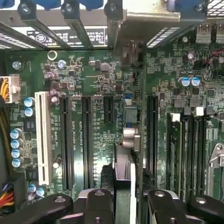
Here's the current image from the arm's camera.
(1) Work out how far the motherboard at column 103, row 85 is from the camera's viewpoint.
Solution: 22.1 centimetres
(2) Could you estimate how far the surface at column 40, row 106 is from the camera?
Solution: 21.0 centimetres
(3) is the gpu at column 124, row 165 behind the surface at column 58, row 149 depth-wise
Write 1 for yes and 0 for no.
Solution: 0
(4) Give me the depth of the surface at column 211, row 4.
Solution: 14.8 centimetres
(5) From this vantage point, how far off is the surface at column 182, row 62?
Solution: 21.9 centimetres
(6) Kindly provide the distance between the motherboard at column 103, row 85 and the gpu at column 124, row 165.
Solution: 10.3 centimetres
